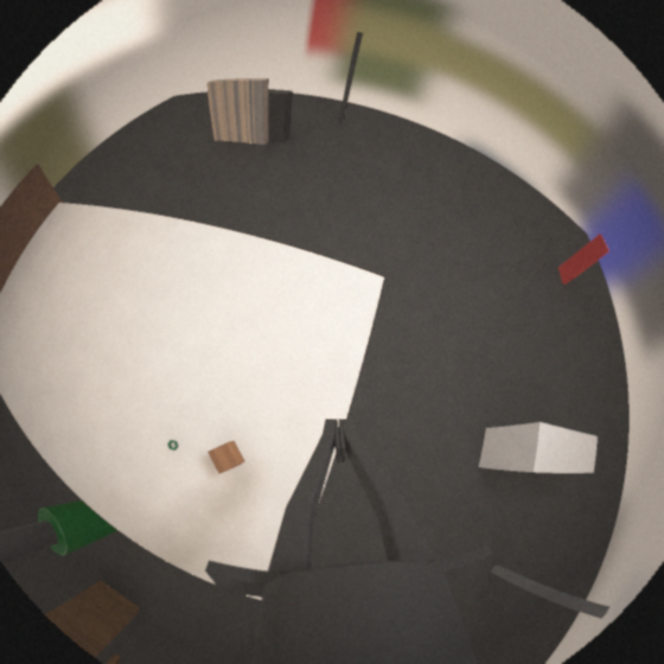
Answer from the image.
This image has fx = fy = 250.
(1) Work out how far the nut seen at (170, 445) is from the camera's viewpoint. Roughly is fine.
Solution: 25 centimetres
(2) Looking at this photo, is the spot at pixel (149, 476) farther from the camera than the spot at pixel (503, 415)?
Solution: no
(3) Determine the distance from the nut seen at (170, 445) to the spot at pixel (528, 412). Roughly is fine.
Solution: 198 centimetres
(4) how far between the cube seen at (225, 457) and the spot at pixel (149, 476)
Roughly is fine.
Solution: 13 centimetres
(5) Judge whether the cube seen at (225, 457) lies more than 11 centimetres away from the camera.
Solution: yes
(6) The spot at pixel (528, 412) or the spot at pixel (135, 395), which one's closer?
Solution: the spot at pixel (135, 395)
(7) camera to the spot at pixel (90, 279) distance pls
Roughly is fine.
Solution: 31 centimetres
